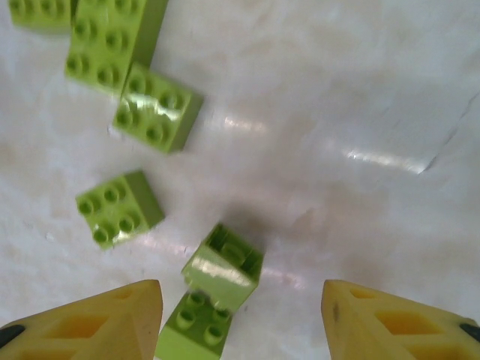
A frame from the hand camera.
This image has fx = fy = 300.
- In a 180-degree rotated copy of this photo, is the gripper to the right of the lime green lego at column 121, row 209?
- no
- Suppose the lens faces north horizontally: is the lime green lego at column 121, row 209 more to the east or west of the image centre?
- west
